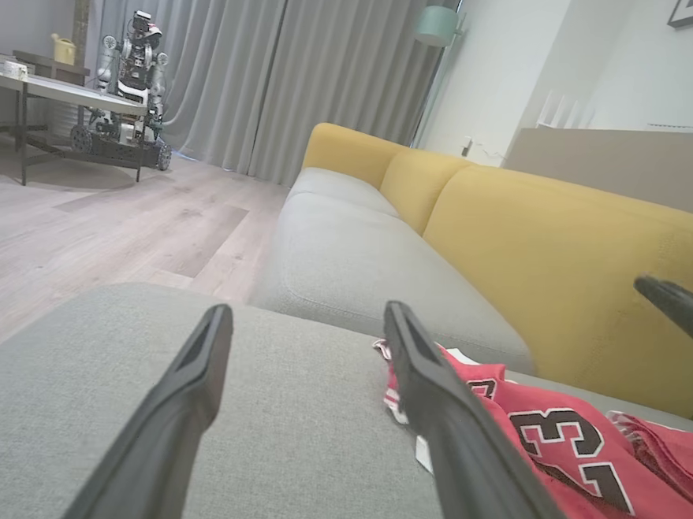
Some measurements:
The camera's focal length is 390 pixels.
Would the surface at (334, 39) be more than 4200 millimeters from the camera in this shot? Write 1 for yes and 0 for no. 0
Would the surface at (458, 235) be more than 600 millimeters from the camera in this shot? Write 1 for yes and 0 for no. 1
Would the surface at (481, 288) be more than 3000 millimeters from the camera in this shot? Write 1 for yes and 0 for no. 0
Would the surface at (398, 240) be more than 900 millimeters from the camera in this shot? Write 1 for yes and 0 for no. 1
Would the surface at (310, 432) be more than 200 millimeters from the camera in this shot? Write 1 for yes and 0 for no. 1
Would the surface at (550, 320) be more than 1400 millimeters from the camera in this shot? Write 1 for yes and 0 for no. 0
